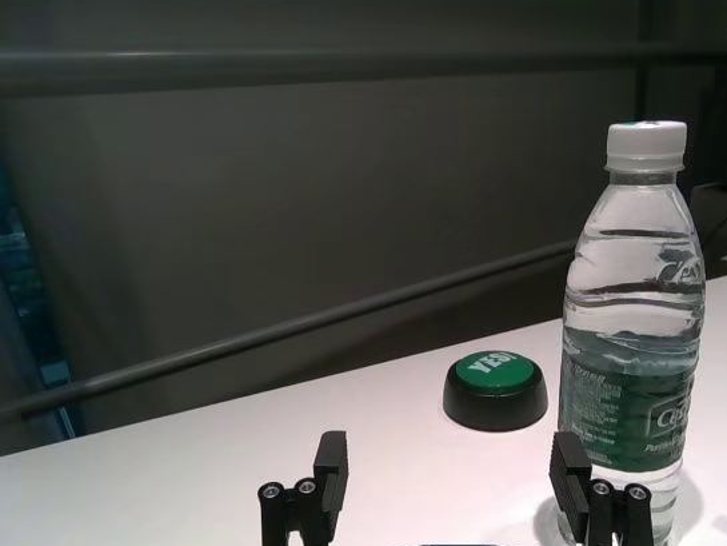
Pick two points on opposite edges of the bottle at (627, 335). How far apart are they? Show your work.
Actual span ≈ 6.1 cm
Endpoints: (563, 326), (697, 345)
Apparent span = √((697 − 563)² + (345 − 326)²) = 135 px
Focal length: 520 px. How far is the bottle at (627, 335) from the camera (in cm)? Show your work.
Distance = focal length × actual span ÷ apparent span = 520 × 6.1 ÷ 135 = 23.5 cm
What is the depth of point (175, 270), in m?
0.835
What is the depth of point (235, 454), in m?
0.408
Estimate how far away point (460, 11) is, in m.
0.957
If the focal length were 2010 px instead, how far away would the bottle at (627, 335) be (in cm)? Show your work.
Distance = focal length × actual span ÷ apparent span = 2010 × 6.1 ÷ 135 = 90.8 cm
